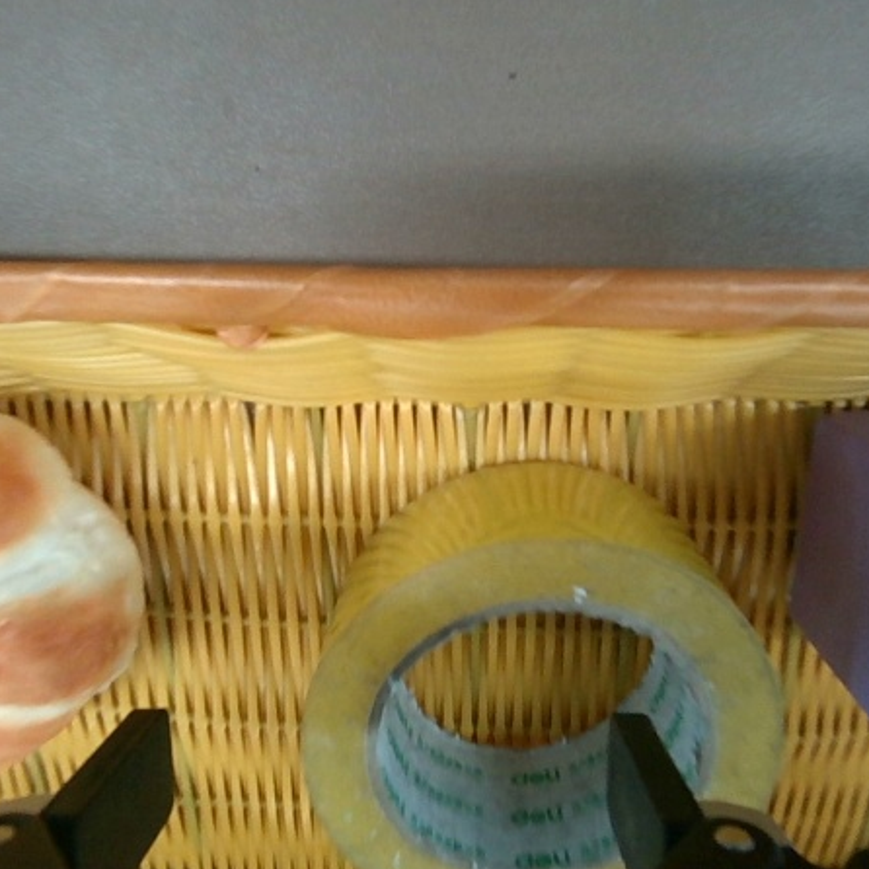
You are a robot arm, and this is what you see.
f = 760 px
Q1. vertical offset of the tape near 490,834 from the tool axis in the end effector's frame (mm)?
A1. 38 millimetres down.

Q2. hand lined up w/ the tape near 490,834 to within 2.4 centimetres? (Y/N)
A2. N.

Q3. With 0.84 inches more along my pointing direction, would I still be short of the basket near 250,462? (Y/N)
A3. Y.

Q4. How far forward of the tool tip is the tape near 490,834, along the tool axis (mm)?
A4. 34 millimetres.

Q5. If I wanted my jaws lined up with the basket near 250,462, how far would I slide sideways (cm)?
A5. 4.0 centimetres to the left.

